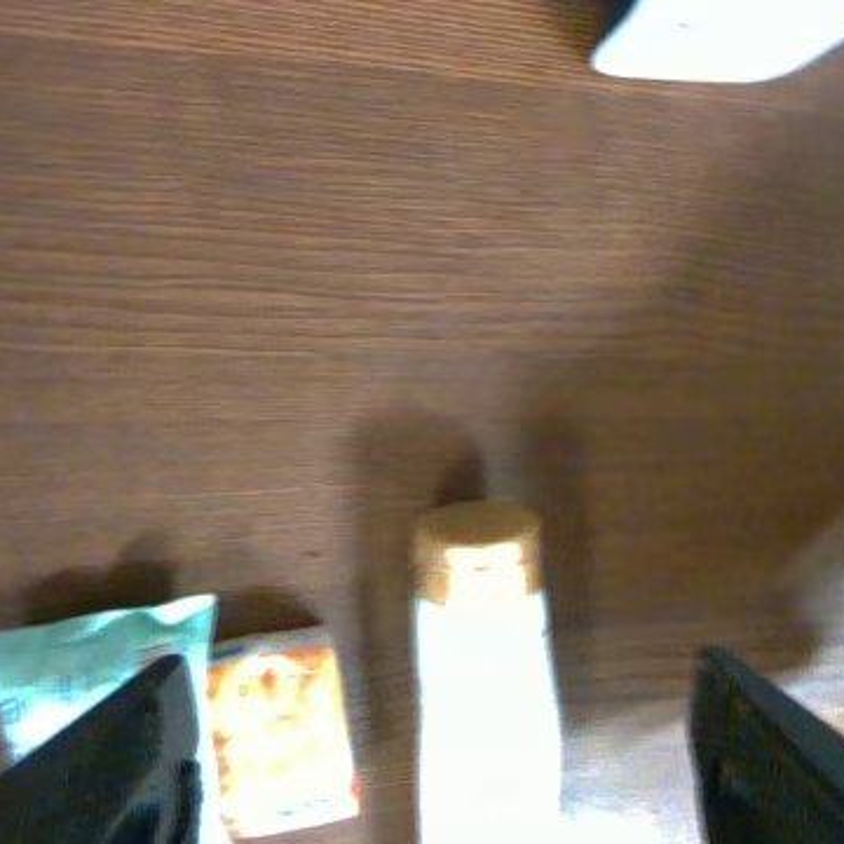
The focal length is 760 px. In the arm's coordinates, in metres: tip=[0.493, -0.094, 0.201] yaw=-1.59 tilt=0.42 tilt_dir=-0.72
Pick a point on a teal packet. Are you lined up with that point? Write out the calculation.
Teal packet: at (52, 666)
Where the gripper would land: (296, 434)
Offset right in the picture ≈ -0.085 m
Offset up in the picture ≈ -0.074 m
Picture right, in the arm's axes = (cos(yaw), sin(yaw)) = (cos(-1.59), sin(-1.59)) = (-0.019, -1.000)
Picture up, in the arm's axes = (-sin(yaw), cos(yaw)) = (1.000, -0.019)
Move = offset right × picture right + offset up × picture up = -0.085 × (-0.019, -1.000) + (-0.074) × (1.000, -0.019) = (-0.072, 0.086) m
Target = tip + move = (0.493, -0.094) + (-0.072, 0.086) = (0.421, -0.008) m
Length of the move = √((-0.072)² + 0.086²) = 0.112 m
Lined up (within 0.02 m)? 0.112 ≥ 0.02, so no
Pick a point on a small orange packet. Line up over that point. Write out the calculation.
Small orange packet: at (282, 737)
Where the gripper would land: (296, 434)
Offset right in the picture ≈ -0.009 m
Offset up in the picture ≈ -0.110 m
Picture right, in the arm's axes = (cos(yaw), sin(yaw)) = (cos(-1.59), sin(-1.59)) = (-0.019, -1.000)
Picture up, in the arm's axes = (-sin(yaw), cos(yaw)) = (1.000, -0.019)
Move = offset right × picture right + offset up × picture up = -0.009 × (-0.019, -1.000) + (-0.110) × (1.000, -0.019) = (-0.110, 0.011) m
Target = tip + move = (0.493, -0.094) + (-0.110, 0.011) = (0.383, -0.083) m
Length of the move = √((-0.110)² + 0.011²) = 0.111 m
Lined up before moving (within 0.02 m)? 0.111 ≥ 0.02, so no
